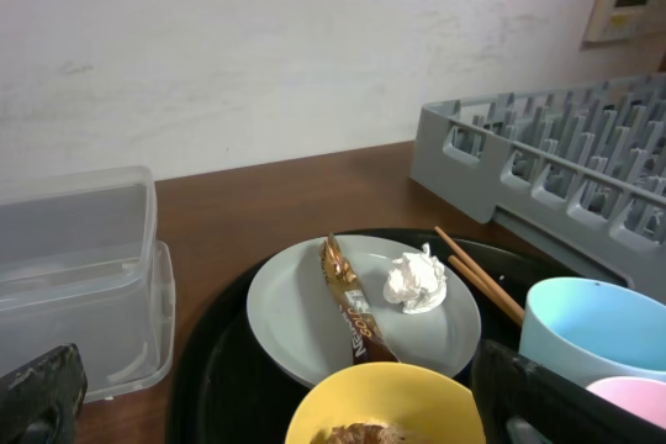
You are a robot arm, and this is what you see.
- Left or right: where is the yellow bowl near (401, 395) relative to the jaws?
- right
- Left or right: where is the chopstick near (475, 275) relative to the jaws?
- right
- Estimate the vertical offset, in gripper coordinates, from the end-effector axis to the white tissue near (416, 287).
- down 4.7 in
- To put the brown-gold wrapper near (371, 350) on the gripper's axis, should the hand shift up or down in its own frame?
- down
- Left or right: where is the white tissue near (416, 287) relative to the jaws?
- right
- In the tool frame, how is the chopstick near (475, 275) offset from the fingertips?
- right 7.0 in, down 5.2 in, forward 9.3 in
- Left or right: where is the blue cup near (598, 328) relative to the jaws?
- right
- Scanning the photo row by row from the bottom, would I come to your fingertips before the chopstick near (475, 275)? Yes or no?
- yes
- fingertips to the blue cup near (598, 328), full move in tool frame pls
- right 7.7 in, down 3.7 in, forward 4.7 in
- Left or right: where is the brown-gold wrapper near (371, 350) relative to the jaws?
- right
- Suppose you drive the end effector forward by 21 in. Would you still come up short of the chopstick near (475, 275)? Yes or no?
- no
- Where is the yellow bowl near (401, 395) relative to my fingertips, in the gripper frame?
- right 2.9 in, down 5.0 in, forward 3.9 in
